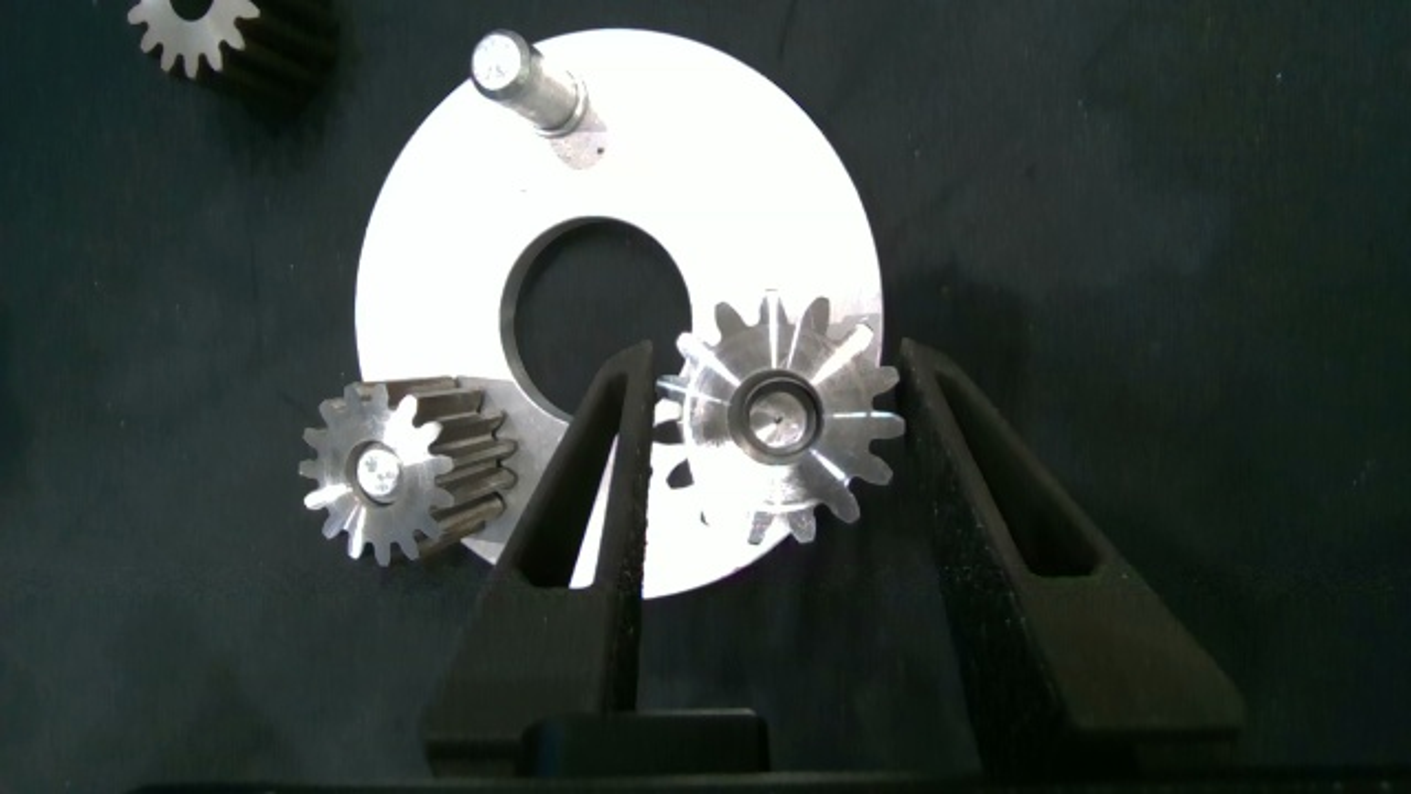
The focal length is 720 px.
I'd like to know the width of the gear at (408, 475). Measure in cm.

4.1 centimeters

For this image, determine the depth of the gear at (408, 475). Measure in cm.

15.8 centimeters

